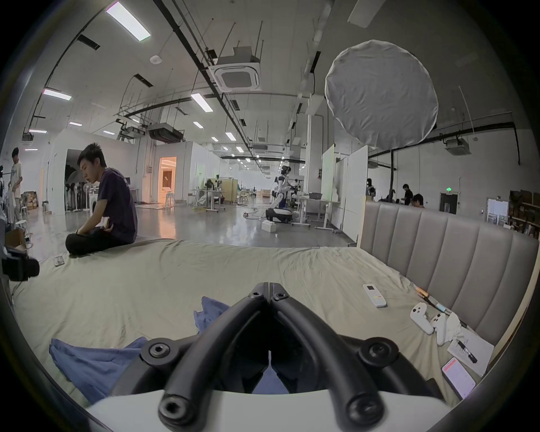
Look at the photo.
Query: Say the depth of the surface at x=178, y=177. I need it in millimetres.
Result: 6287 mm
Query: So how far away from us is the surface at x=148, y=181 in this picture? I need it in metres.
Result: 5.880 m
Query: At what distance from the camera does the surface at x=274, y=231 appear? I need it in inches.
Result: 131.4 in
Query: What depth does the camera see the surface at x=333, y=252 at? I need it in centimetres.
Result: 95.6 cm
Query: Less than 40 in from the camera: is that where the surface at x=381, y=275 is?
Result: Yes
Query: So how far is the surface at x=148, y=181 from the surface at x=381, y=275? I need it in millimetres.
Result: 8305 mm
